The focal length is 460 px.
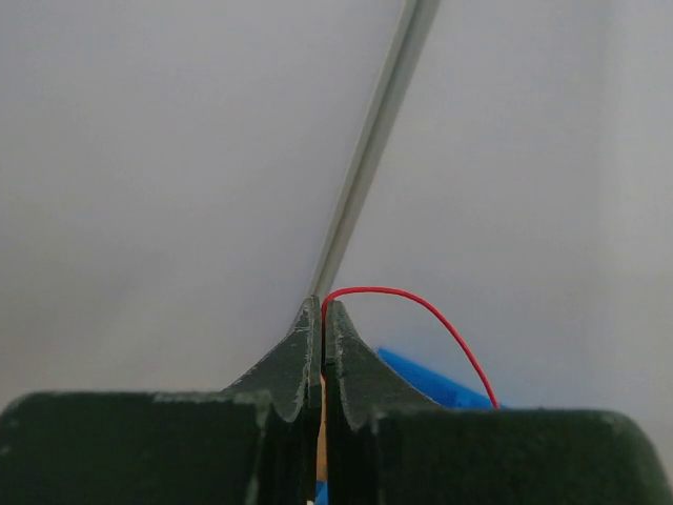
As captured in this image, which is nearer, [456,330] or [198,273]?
[198,273]

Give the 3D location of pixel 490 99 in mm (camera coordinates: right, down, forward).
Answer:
(163, -162, 485)

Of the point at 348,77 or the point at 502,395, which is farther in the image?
the point at 502,395

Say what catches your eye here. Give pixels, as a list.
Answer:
- thin red cable (429, 306)

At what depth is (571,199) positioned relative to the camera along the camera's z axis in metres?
0.513

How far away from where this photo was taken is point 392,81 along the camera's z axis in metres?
0.504

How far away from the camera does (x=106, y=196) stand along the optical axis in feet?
1.856

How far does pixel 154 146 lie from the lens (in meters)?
0.533

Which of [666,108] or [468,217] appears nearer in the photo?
[666,108]

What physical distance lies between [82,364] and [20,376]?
113 millimetres

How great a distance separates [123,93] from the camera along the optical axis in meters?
0.497

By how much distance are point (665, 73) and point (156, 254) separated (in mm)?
606

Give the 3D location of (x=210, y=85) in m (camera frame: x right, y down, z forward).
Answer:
(-0.139, -0.184, 0.498)

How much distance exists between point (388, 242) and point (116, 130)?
372 millimetres

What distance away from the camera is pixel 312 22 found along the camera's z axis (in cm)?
46.5

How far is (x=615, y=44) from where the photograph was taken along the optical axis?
1.375 feet

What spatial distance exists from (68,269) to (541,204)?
62.6 centimetres

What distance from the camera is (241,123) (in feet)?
1.718
